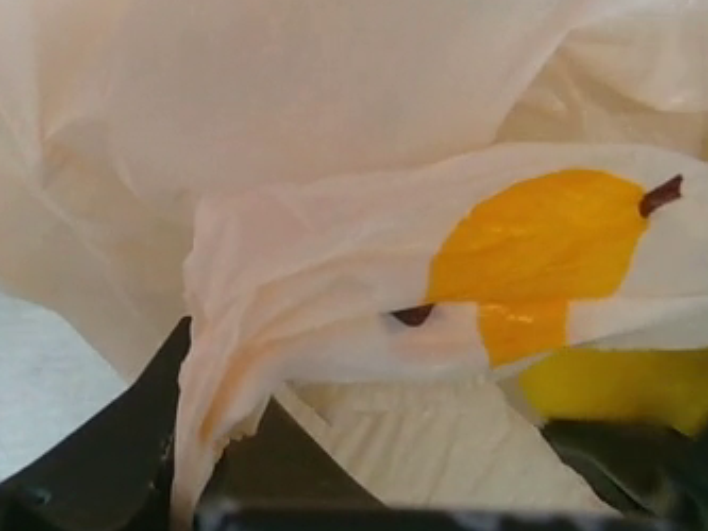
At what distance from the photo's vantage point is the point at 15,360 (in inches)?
9.22

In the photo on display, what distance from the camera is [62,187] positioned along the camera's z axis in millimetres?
226

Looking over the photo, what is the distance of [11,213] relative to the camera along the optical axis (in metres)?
0.223

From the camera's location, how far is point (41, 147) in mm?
221

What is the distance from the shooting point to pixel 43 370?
0.782ft

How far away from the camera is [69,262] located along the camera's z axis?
23.2 centimetres

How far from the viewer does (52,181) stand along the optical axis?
225mm

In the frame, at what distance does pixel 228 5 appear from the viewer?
22.4 cm

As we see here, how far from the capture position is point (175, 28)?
0.222 m
